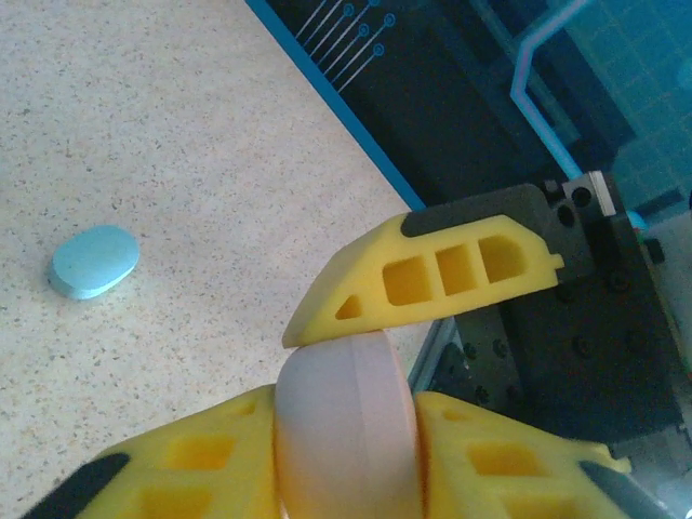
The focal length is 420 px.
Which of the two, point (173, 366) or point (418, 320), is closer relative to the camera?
point (418, 320)

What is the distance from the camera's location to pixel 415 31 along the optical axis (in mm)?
603

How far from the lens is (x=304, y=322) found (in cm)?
9.7

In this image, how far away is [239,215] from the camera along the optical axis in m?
0.424

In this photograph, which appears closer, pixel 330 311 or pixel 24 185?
pixel 330 311

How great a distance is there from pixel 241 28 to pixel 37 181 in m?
0.383

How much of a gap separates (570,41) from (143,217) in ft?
1.804

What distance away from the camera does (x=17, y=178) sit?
0.986 ft

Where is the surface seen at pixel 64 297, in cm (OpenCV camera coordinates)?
(-19.4, 2.7, 28.6)

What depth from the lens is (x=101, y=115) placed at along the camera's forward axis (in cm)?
36.9

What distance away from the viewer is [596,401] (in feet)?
0.377

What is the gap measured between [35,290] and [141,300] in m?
0.067

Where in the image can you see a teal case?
[94, 260]

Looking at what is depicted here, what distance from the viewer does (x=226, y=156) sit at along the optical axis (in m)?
0.450

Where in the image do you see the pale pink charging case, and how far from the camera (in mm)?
[346, 422], 70 mm

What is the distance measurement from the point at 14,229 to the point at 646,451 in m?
0.356

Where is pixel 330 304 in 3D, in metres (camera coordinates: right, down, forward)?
(-0.003, 0.010, 0.093)

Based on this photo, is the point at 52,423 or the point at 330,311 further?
the point at 52,423

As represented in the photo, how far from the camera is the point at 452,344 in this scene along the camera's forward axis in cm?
56.5
